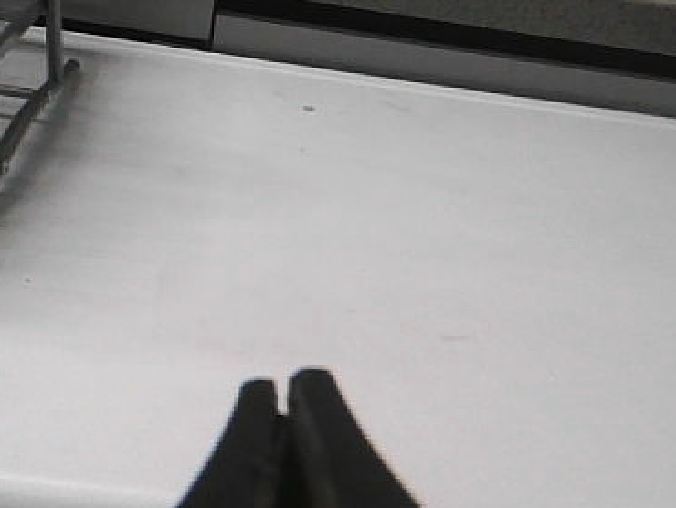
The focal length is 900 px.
In the depth comparison of point (154, 196) and point (37, 496), the closer one is point (37, 496).
The distance between the camera and point (229, 496) comes out to 0.084 metres.
Of point (145, 39) and point (594, 481), the one sitting further away is point (145, 39).
The distance between the lens and point (139, 134) is 0.578 metres.
The scene depth at point (178, 156) is 0.564 metres.
